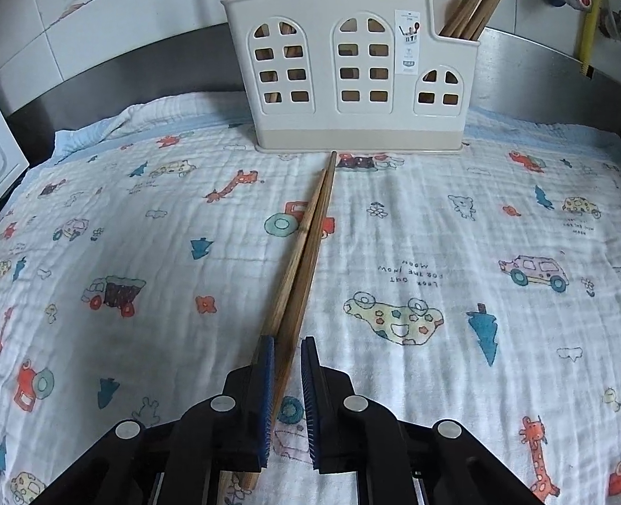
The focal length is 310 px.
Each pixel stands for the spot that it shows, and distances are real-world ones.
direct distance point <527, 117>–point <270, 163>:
35.1 cm
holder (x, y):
<350, 79>
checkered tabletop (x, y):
checkered tabletop not visible
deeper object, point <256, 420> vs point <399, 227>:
point <399, 227>
